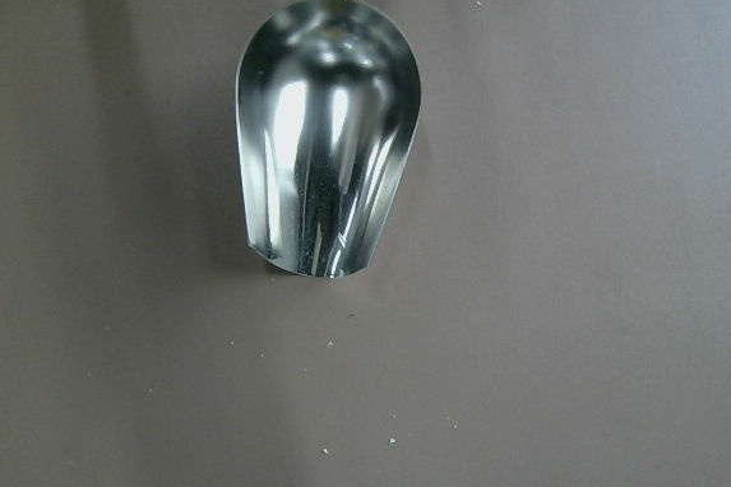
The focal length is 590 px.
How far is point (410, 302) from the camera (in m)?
0.351
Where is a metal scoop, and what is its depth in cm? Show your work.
Position in the image: (327, 88)
Endpoints: (237, 124), (415, 124)
Size in pixels = 415 - 237 = 178 px
Real size ≈ 9.4 cm
Distance from the camera = focal length · real size / size in pixels = 590 · 9.4 / 178 = 31.2 cm
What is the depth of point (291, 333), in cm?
34.7
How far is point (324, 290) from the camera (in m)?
0.348
